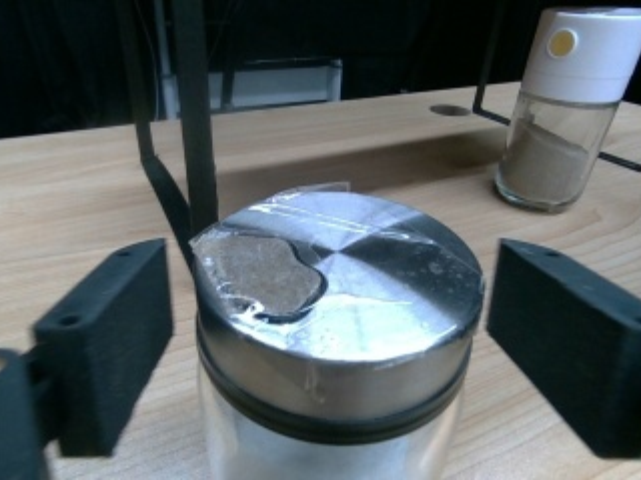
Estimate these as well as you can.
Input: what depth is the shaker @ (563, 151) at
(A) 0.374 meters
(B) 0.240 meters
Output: (B) 0.240 meters
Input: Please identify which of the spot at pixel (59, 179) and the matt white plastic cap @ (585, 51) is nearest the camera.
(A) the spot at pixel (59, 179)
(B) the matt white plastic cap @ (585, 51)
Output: (B) the matt white plastic cap @ (585, 51)
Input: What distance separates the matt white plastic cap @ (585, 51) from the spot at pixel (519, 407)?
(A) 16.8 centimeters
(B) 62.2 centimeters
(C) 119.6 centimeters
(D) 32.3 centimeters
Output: (A) 16.8 centimeters
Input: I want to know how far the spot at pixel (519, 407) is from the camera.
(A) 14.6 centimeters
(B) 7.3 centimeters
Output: (A) 14.6 centimeters
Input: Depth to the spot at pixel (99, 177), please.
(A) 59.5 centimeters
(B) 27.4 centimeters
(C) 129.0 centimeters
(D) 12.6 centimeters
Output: (B) 27.4 centimeters
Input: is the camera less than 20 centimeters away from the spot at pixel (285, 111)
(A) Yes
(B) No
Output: (B) No
